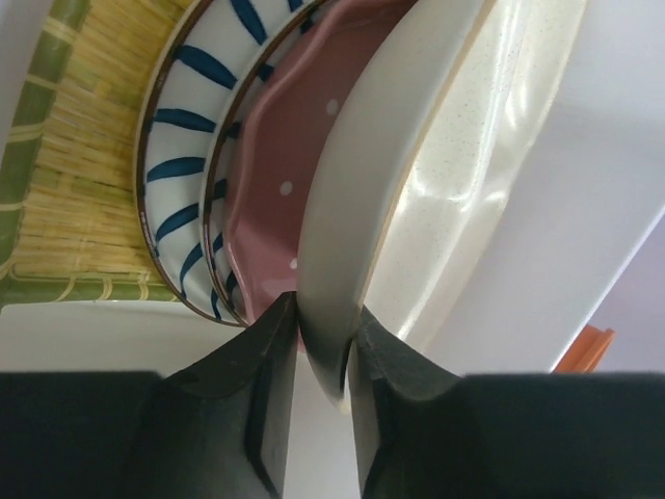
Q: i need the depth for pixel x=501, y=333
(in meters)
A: 0.300 meters
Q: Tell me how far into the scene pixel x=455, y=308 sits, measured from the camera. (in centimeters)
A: 32.2 centimeters
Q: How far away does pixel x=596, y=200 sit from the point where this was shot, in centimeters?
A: 28.0 centimeters
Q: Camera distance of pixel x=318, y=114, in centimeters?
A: 17.5 centimeters
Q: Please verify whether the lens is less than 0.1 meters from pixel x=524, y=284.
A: No
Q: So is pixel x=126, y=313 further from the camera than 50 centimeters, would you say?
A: No
